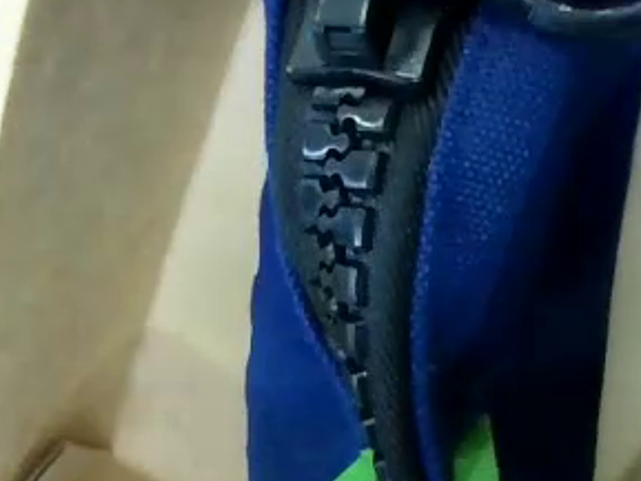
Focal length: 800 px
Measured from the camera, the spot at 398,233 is 110mm away.
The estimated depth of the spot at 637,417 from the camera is 201mm.
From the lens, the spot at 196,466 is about 266mm away.
